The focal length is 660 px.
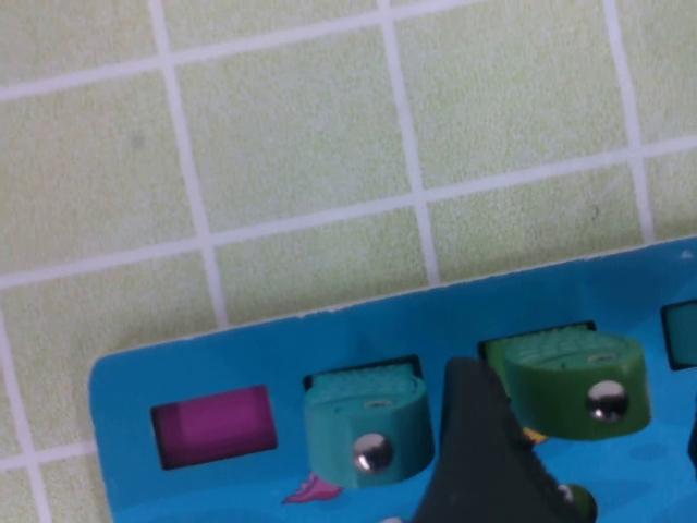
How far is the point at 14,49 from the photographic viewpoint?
0.151 metres

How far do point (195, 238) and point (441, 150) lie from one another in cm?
5.9

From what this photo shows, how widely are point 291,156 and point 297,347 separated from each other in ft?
0.139

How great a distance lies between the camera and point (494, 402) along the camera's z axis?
0.093 meters

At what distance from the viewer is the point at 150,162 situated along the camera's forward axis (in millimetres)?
151

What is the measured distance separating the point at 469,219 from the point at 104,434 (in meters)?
0.092

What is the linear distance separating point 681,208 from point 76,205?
0.442 feet

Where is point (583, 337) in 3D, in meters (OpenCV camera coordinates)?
(0.045, 0.013, 0.128)

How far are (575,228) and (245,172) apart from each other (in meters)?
0.074

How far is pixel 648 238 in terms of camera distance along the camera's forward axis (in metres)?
0.147

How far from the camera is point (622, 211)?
14.6 centimetres

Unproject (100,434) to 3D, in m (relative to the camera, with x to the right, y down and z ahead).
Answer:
(-0.053, 0.035, 0.142)

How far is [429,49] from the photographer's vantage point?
0.146 meters

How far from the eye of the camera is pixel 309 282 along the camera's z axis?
0.487ft

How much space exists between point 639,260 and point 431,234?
0.142 feet

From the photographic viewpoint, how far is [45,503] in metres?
0.154

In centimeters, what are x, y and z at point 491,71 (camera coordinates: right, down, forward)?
(3.1, -4.3, 14.5)

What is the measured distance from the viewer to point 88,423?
0.502 ft
